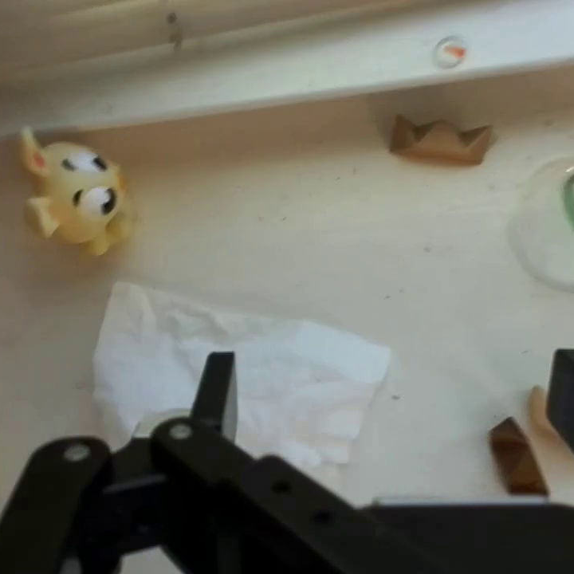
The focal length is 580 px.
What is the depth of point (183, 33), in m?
0.349
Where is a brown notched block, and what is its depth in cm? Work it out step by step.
Pixel: (433, 140)
Edge pixels: (391, 135), (488, 146)
Apparent size = √((488 - 391)² + (146 - 135)²) = 98 px
Physical size ≈ 6.8 cm
Depth = focal length · physical size / apparent size = 580 · 6.8 / 98 = 40.2 cm
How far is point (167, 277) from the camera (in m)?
0.421
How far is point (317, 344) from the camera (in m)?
0.407
